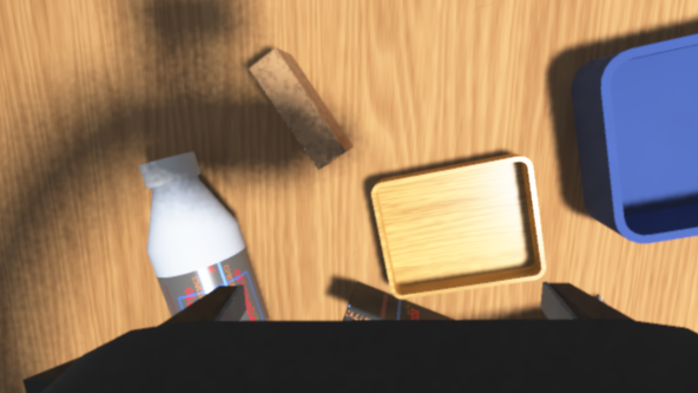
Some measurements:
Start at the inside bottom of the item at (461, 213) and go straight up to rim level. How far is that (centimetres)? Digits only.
1.5
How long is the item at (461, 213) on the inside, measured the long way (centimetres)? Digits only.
8.3
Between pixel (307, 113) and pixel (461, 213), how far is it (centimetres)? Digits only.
10.6
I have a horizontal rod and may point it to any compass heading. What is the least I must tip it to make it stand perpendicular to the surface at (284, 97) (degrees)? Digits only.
90
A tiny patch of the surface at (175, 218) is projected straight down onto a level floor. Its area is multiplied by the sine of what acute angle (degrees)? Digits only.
64
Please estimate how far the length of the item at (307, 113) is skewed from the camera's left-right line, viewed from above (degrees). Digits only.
55
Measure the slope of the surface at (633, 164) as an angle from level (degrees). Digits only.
0
